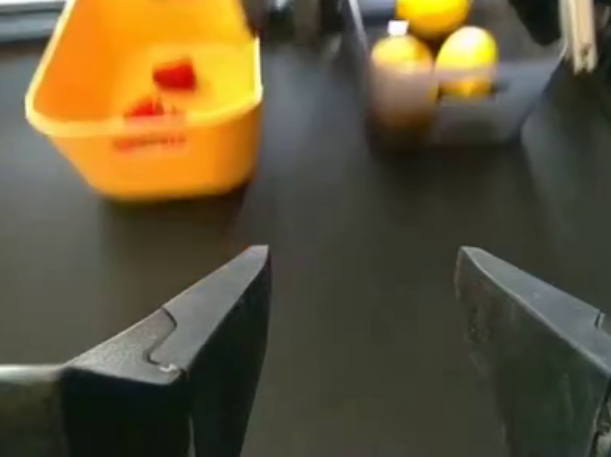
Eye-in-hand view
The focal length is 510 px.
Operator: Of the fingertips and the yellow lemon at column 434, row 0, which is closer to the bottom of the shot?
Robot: the fingertips
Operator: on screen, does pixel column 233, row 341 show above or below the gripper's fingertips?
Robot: below
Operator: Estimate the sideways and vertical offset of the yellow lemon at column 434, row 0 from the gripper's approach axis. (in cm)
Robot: right 8.6 centimetres, up 5.2 centimetres
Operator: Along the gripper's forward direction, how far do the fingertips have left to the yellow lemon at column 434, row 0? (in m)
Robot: 0.372 metres
